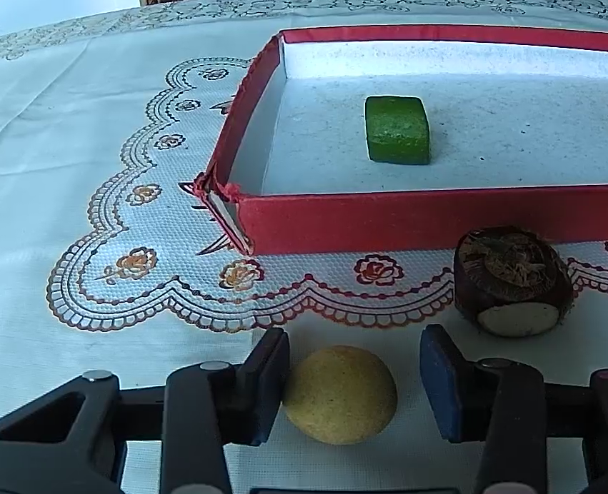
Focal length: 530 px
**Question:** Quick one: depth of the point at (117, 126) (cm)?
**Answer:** 31.8

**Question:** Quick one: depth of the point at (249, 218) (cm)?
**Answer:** 19.1

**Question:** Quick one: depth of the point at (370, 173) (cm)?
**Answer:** 25.2

